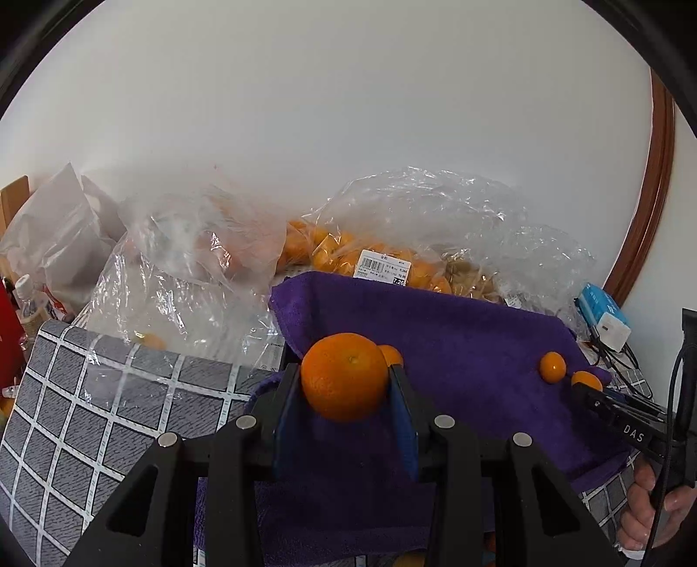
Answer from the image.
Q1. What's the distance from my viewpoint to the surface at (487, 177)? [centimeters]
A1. 32.6 cm.

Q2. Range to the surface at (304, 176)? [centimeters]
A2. 33.1 cm.

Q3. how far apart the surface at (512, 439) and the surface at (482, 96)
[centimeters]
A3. 40.6 cm.

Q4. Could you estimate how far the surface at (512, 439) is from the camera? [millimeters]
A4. 64 mm.

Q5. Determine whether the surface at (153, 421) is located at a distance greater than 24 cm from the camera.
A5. Nope.

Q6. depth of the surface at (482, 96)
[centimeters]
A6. 25.3 cm.

